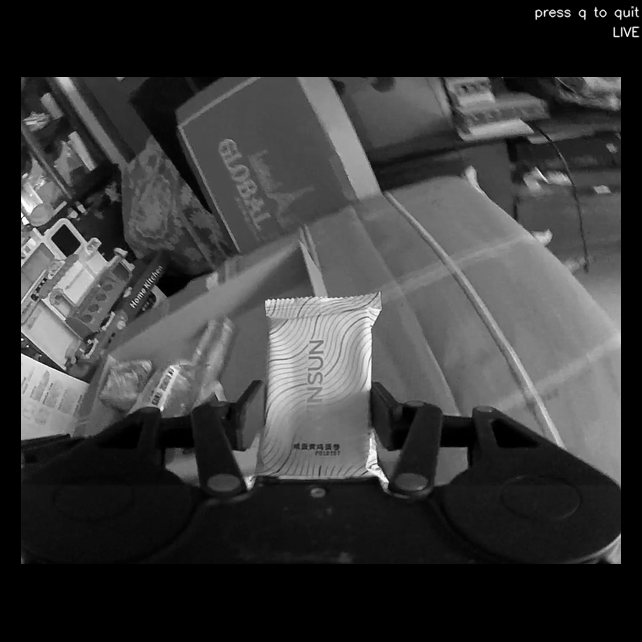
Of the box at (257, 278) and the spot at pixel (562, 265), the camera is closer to the spot at pixel (562, 265).
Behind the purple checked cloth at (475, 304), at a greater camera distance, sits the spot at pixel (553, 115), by 12.1 centimeters.
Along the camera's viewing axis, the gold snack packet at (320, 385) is 14.1 centimeters out.
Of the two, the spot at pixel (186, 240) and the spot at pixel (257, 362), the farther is the spot at pixel (186, 240).
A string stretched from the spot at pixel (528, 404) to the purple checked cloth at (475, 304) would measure 11.7 centimeters.
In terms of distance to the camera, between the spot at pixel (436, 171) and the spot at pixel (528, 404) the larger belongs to the spot at pixel (436, 171).
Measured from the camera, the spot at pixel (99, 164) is 103.7 centimeters away.
